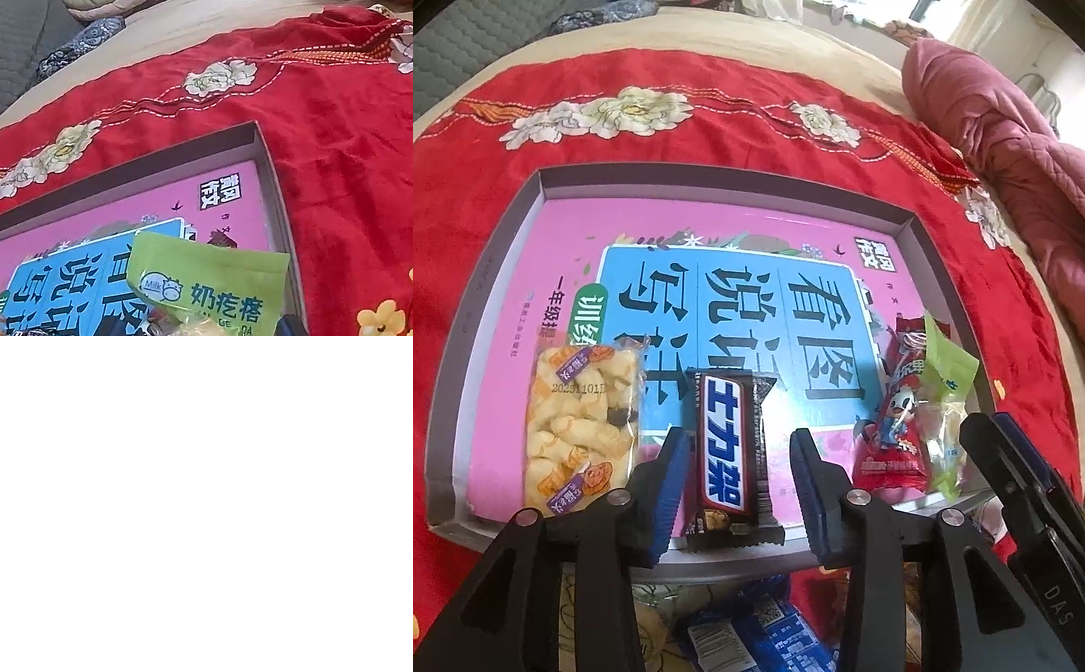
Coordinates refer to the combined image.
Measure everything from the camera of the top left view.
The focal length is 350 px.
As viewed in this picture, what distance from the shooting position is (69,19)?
1.583m

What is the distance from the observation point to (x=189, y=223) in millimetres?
241

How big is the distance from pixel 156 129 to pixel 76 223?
13.3cm

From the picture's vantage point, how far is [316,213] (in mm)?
205

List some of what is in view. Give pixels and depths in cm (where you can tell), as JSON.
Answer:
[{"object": "box", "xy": [265, 158]}, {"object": "green-topped bag", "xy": [207, 324], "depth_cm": 13.0}]

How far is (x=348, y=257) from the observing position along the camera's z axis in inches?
6.60

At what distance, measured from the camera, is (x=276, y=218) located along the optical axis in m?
0.201

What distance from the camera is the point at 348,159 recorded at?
219 mm

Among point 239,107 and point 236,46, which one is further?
point 236,46

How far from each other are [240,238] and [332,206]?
0.060 m

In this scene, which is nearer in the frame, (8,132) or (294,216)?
(294,216)

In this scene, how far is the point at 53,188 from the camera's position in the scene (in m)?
0.378

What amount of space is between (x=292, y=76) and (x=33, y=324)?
1.098ft

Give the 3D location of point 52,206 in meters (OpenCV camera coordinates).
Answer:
(-0.146, 0.033, 0.310)

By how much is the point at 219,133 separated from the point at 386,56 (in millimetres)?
236

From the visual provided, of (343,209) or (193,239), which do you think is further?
(193,239)

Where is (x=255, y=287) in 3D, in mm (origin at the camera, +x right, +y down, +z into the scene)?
(22, 53, 151)

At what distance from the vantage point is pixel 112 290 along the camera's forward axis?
21.1 cm
